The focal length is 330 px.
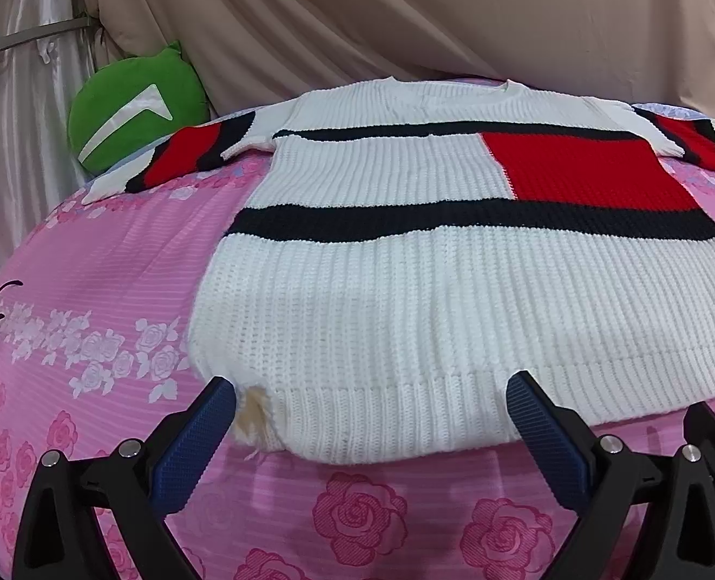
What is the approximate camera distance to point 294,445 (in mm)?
125

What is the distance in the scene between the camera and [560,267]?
0.166 meters

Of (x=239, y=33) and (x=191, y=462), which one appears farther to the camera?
(x=239, y=33)

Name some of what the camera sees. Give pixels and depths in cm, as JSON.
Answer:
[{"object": "pink rose-print bedsheet", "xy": [97, 264], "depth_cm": 26.8}, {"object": "green cushion", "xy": [137, 110], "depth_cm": 51.6}]

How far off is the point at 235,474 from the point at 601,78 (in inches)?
28.81

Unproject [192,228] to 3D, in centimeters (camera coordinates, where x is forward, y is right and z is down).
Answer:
(27.3, -15.0, -5.4)

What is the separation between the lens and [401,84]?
43.9 cm

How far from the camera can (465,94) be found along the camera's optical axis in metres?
0.416

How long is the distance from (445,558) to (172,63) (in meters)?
0.845

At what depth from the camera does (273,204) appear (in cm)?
24.8

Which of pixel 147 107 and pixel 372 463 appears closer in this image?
pixel 372 463

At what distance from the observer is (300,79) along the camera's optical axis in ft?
1.849

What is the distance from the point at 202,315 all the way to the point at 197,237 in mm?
123

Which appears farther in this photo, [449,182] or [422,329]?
[449,182]

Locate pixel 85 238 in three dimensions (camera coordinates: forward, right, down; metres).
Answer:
(0.320, -0.352, -0.062)

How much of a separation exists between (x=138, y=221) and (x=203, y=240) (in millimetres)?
133

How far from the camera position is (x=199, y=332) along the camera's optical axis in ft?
0.534

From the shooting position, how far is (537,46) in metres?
0.390
